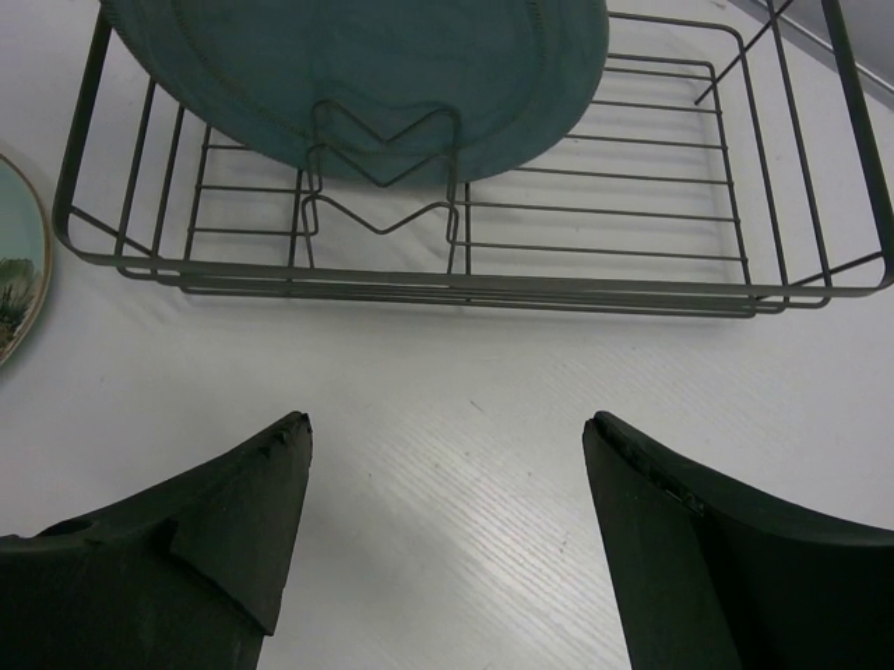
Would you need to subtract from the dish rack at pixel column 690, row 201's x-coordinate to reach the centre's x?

yes

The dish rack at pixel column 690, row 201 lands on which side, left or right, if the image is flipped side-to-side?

left

